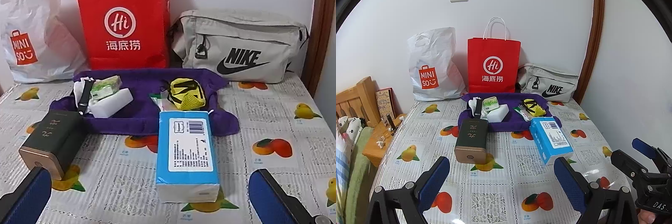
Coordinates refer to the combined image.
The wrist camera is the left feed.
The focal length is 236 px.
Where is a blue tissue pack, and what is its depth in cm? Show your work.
Location: (187, 154)
Edges: (156, 156), (215, 156)
Apparent span = 215 − 156 = 59 px
Real span ≈ 8.8 cm
Distance = focal length × real span ÷ apparent span = 236 × 8.8 ÷ 59 = 35.2 cm
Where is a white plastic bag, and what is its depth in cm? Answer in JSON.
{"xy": [31, 34], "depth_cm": 54.2}
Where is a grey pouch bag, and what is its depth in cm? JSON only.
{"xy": [237, 49], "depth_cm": 55.7}
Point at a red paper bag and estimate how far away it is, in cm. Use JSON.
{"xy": [124, 22], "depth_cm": 58.0}
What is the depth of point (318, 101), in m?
0.671
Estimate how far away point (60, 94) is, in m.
0.609
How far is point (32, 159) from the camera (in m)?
0.363
